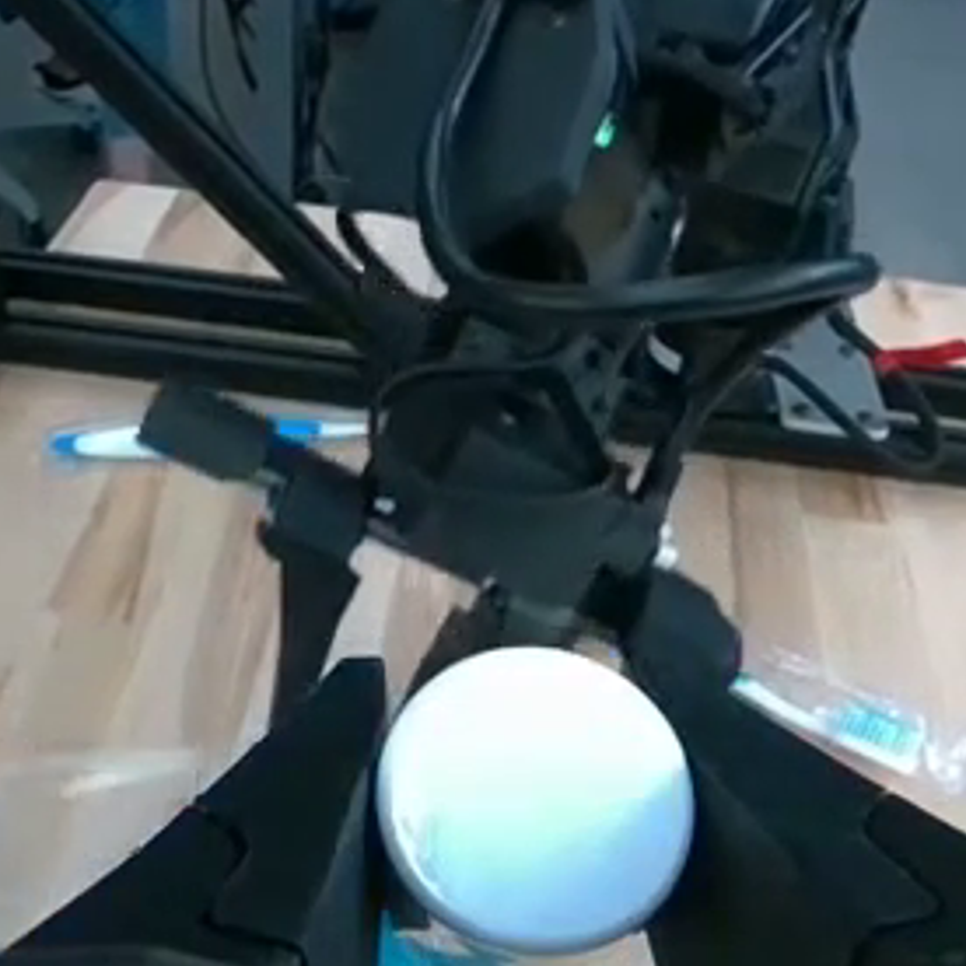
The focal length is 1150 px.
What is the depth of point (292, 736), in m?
0.09
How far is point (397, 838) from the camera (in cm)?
7.7
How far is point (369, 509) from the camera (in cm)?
32.2
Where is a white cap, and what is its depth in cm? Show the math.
Location: (533, 792)
Edge pixels: (376, 801), (691, 801)
Size in the image = 691 − 376 = 315 px
Physical size ≈ 2.3 cm
Depth = focal length × physical size ÷ size in the image = 1150 × 2.3 ÷ 315 = 8.4 cm
